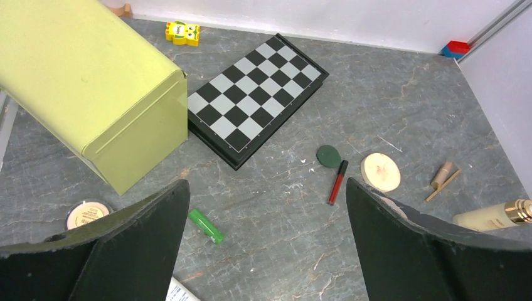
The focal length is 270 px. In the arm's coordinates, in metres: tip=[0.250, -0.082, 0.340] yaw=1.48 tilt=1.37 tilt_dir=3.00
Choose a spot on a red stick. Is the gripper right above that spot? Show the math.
Red stick: at (344, 164)
Going straight down, the gripper lands at: (217, 256)
Error right in the image ≈ 0.243 m
Error up in the image ≈ 0.183 m
Image right, in the arm's axes = (cos(yaw), sin(yaw)) = (cos(1.48), sin(1.48)) = (0.091, 0.996)
Image up, in the arm's axes = (-sin(yaw), cos(yaw)) = (-0.996, 0.091)
Move = error right × image right + error up × image up = 0.243 × (0.091, 0.996) + 0.183 × (-0.996, 0.091) = (-0.160, 0.259) m
Goal = tip + move = (0.250, -0.082) + (-0.160, 0.259) = (0.090, 0.177) m
Distance to move = √((-0.160)² + 0.259²) = 0.304 m
Lined up (within 0.02 m)? 0.304 ≥ 0.02, so no
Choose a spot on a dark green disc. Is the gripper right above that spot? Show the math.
Dark green disc: at (327, 155)
Going straight down, the gripper lands at: (217, 256)
Error right in the image ≈ 0.210 m
Error up in the image ≈ 0.202 m
Image right, in the arm's axes = (cos(yaw), sin(yaw)) = (cos(1.48), sin(1.48)) = (0.091, 0.996)
Image up, in the arm's axes = (-sin(yaw), cos(yaw)) = (-0.996, 0.091)
Move = error right × image right + error up × image up = 0.210 × (0.091, 0.996) + 0.202 × (-0.996, 0.091) = (-0.182, 0.228) m
Goal = tip + move = (0.250, -0.082) + (-0.182, 0.228) = (0.068, 0.146) m
Distance to move = √((-0.182)² + 0.228²) = 0.292 m
Lined up (within 0.02 m)? 0.292 ≥ 0.02, so no
